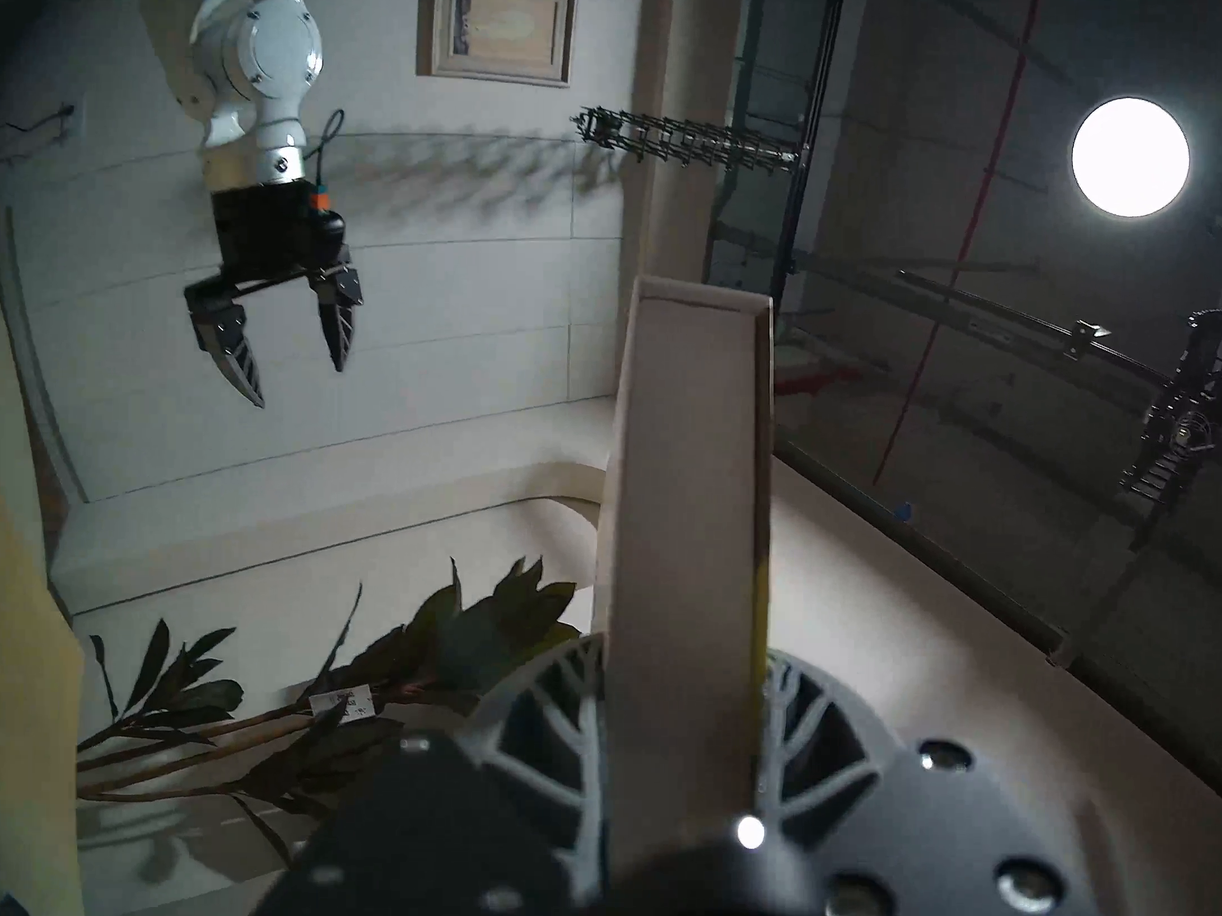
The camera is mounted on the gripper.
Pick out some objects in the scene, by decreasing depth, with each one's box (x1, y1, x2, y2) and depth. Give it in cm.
1. round ceiling light: [1072, 98, 1190, 217], 141.4 cm
2. green leafy plant: [78, 559, 580, 863], 117.3 cm

